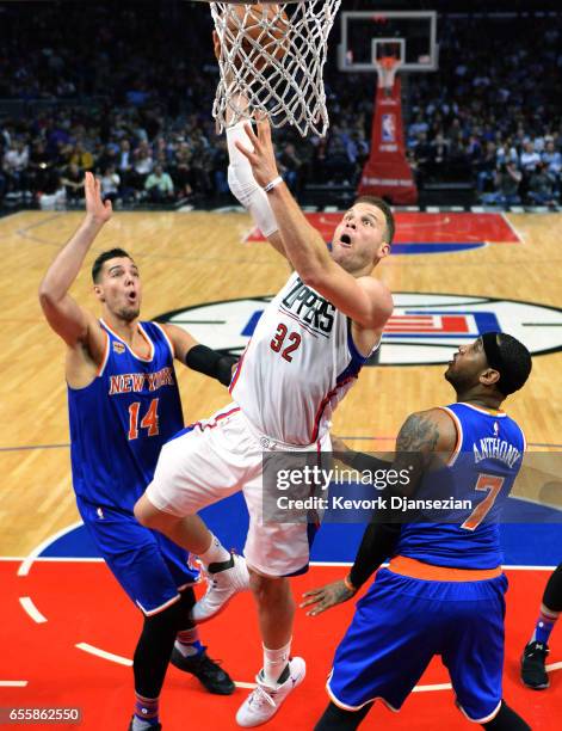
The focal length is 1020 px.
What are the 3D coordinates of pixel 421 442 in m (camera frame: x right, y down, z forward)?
(0.46, 0.25, 3.29)

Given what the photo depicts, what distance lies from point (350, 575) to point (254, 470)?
54 centimetres

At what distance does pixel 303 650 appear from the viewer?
4680mm

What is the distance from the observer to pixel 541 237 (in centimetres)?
1755

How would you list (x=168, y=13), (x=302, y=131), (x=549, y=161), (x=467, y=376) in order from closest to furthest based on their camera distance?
(x=467, y=376)
(x=302, y=131)
(x=549, y=161)
(x=168, y=13)

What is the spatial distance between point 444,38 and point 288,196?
94.3 feet

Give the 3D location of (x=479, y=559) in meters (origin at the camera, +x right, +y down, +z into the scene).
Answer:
(0.66, 0.65, 3.40)

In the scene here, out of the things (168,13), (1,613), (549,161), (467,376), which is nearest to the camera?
(467,376)

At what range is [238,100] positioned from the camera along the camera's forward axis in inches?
155

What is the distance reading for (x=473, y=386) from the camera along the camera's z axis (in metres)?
3.49

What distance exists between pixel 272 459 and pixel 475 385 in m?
0.81

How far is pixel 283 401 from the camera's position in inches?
148

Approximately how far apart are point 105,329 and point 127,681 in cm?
153

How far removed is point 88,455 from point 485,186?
19754 mm

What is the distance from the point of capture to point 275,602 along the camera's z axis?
155 inches

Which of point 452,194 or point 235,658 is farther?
point 452,194

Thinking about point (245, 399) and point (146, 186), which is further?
point (146, 186)

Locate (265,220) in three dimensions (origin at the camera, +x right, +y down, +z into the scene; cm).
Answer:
(-6, -52, 364)

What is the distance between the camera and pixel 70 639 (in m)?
4.75

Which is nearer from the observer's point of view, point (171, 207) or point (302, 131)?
point (302, 131)

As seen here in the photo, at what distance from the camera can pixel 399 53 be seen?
837 inches

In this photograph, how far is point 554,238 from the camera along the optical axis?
17.4 meters

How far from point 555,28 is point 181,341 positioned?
28667mm
